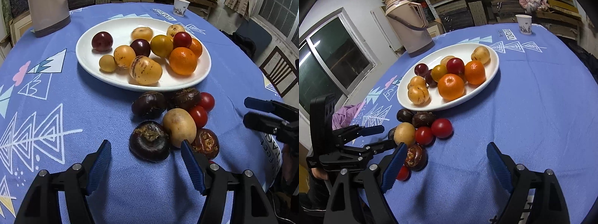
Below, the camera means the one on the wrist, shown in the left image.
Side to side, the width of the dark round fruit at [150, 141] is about 4.4 centimeters.
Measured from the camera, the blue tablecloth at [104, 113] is 16.1 centimeters away.
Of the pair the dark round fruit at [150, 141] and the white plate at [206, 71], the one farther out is the white plate.
